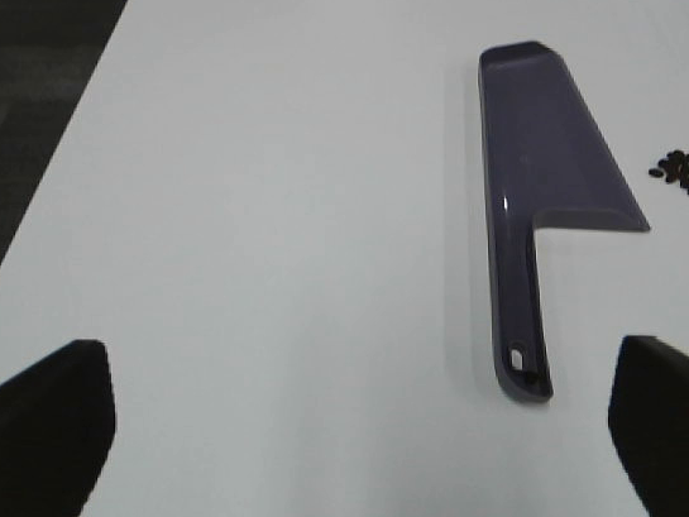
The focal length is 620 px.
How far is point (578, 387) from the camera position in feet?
1.245

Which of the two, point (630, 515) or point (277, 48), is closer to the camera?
point (630, 515)

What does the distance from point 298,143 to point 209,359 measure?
0.627 ft

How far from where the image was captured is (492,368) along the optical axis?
1.276 feet

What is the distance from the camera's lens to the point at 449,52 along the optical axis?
555 mm

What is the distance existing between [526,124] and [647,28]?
18.6cm

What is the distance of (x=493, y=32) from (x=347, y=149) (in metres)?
0.200

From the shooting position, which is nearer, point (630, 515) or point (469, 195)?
point (630, 515)

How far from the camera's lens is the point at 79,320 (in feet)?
1.373

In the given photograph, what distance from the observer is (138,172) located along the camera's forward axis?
0.489m

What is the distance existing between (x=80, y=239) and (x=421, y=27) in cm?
35.4

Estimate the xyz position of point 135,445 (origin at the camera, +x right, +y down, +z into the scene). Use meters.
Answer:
(-0.119, 0.107, 0.373)

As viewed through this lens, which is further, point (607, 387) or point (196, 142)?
point (196, 142)

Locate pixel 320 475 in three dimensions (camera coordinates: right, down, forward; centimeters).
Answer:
(-1.3, 12.1, 35.9)

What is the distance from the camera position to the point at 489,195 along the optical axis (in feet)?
1.492

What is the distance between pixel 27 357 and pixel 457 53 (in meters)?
0.416

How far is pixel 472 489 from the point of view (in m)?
0.351

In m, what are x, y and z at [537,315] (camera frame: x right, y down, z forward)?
(0.120, 0.035, 0.388)

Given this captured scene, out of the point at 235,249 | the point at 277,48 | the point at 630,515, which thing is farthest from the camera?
the point at 277,48

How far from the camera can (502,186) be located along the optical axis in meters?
0.458

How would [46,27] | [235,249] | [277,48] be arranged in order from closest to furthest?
1. [235,249]
2. [277,48]
3. [46,27]

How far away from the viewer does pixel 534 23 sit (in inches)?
22.61

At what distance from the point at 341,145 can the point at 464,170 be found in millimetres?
100
